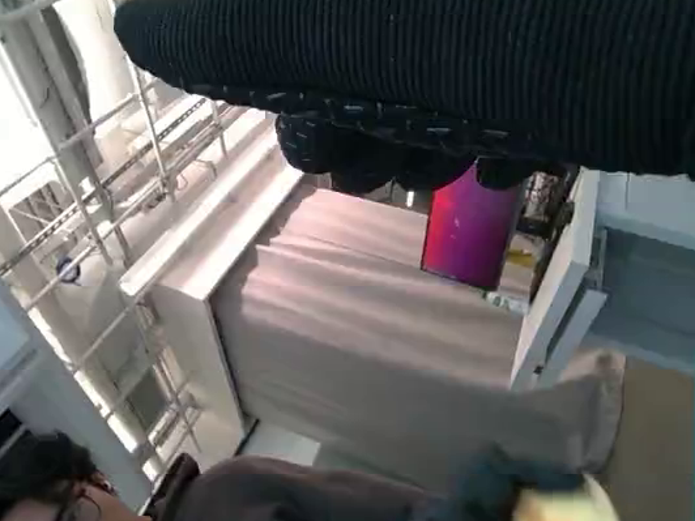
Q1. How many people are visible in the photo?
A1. One person is visible.

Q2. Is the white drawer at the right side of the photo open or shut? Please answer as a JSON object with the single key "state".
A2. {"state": "open"}

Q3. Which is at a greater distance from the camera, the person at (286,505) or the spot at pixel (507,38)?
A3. person at (286,505)

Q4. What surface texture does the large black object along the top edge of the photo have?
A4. Ribbed, with narrow parallel ridges

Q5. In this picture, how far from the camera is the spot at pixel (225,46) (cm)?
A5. 7.6

